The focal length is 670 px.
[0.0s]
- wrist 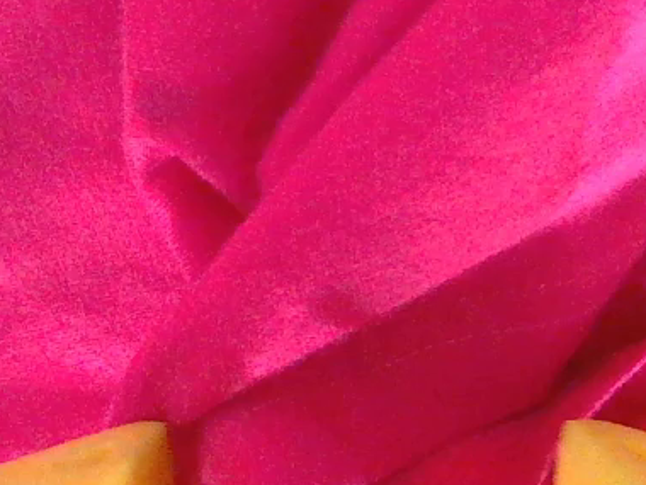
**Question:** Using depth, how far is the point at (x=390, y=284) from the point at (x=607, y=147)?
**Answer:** 3.5 cm

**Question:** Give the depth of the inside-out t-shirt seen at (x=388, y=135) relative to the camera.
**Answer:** 8.5 cm

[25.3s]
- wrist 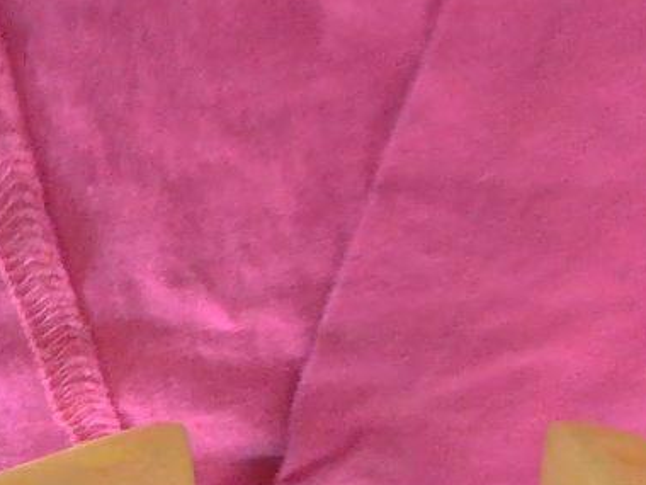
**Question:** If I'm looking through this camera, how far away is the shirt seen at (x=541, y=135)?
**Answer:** 9.8 cm

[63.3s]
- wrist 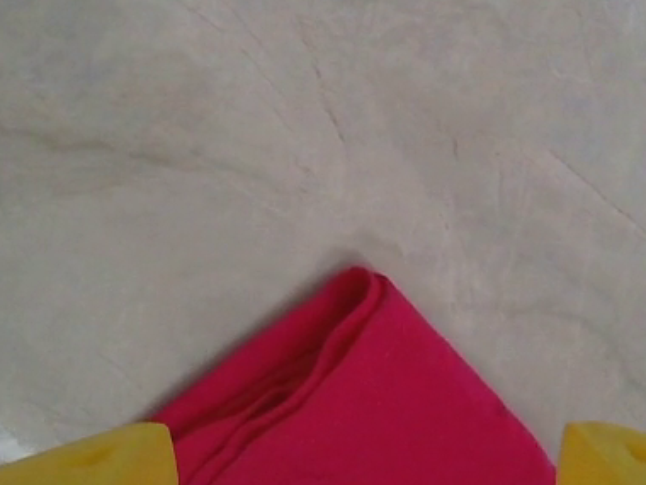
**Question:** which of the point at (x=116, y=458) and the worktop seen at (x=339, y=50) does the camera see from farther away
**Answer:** The worktop seen at (x=339, y=50)

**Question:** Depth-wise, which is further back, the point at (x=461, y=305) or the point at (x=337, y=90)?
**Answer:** The point at (x=461, y=305)

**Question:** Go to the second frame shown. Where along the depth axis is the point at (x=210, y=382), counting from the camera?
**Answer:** 11.2 cm

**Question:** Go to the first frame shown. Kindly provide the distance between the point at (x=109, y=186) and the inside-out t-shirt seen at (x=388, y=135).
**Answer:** 4.8 cm

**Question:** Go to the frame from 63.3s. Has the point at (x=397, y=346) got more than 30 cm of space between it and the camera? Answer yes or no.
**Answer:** No

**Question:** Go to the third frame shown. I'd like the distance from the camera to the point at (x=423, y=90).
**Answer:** 20.4 cm

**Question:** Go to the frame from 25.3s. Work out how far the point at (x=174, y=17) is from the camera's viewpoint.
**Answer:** 8.3 cm

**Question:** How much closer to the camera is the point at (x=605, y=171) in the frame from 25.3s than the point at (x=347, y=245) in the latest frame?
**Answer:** 11.1 cm

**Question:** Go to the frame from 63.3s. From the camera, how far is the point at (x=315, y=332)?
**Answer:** 21.6 cm

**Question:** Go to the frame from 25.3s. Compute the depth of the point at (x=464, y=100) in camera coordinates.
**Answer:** 9.3 cm

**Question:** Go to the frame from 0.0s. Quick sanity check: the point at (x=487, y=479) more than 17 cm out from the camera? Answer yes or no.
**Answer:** No

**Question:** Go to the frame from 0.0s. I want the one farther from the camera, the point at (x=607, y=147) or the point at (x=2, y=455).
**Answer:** The point at (x=2, y=455)

